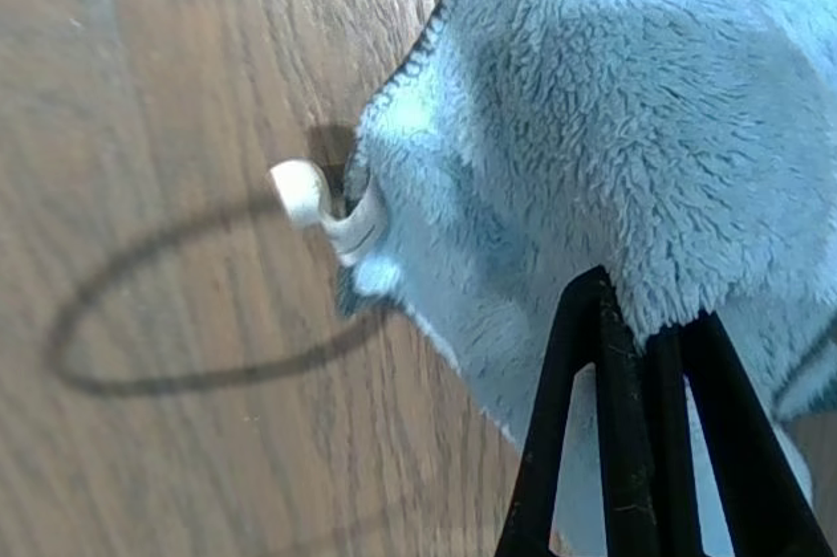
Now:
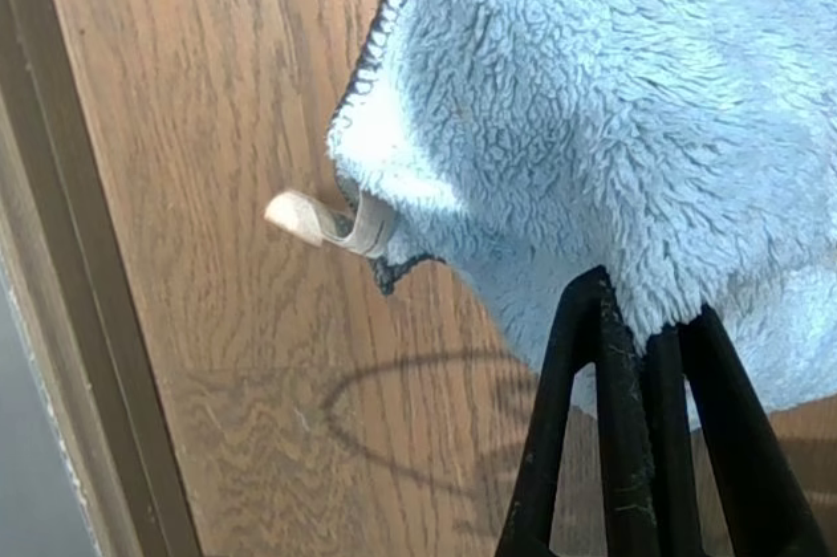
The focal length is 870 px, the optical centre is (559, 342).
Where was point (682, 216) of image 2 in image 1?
moved
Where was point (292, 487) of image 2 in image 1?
out of view
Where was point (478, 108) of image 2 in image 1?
moved
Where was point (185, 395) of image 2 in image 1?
out of view
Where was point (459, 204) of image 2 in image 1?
moved
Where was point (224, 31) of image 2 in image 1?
out of view
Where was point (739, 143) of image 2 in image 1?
moved
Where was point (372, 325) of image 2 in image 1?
out of view
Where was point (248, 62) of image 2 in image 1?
out of view
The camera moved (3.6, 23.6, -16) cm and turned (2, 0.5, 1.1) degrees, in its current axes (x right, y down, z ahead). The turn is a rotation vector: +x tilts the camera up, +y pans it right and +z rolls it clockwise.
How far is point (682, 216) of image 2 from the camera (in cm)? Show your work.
Match in image 1: it moved, so can't triangulate
Depth by eye ≈ 13.0 cm
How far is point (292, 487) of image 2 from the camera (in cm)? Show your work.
Match in image 1: out of view, so can't triangulate
Depth by eye ≈ 56.0 cm
